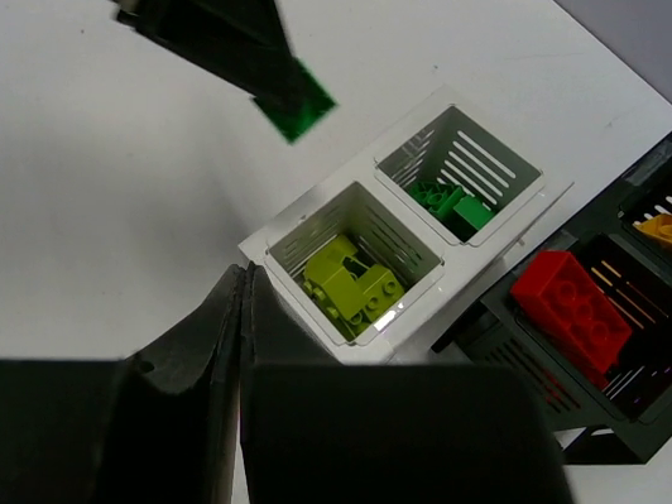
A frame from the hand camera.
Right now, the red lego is 19 centimeters from the gripper tips.
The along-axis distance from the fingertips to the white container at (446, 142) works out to 20 centimeters.
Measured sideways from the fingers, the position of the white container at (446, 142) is 14 centimeters to the right.
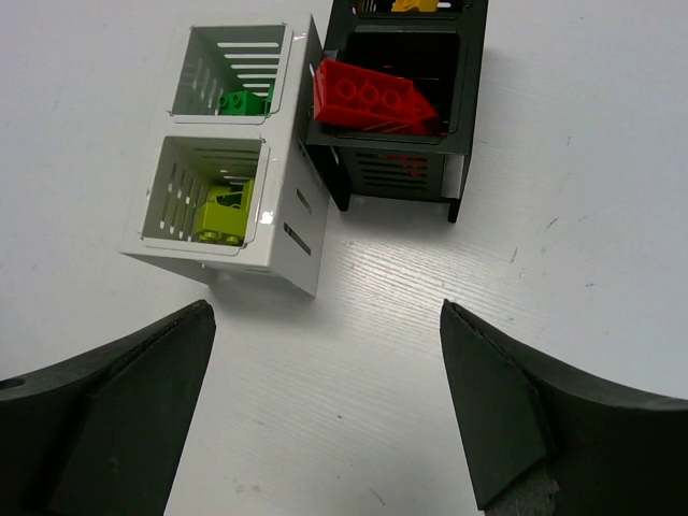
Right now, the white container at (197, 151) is 22 centimeters from the gripper tips.
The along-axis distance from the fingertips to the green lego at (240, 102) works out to 24 centimeters.
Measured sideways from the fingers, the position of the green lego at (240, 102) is 8 centimeters to the left.
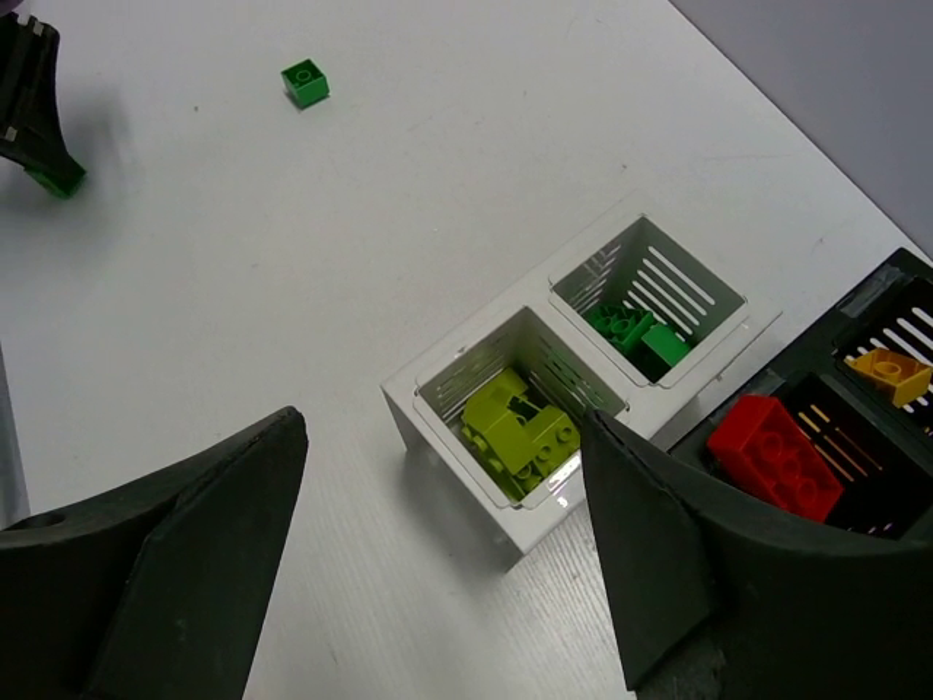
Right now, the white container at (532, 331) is 18 centimeters from the gripper tips.
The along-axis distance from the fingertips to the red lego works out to 5 centimeters.
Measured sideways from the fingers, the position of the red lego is 13 centimeters to the right.
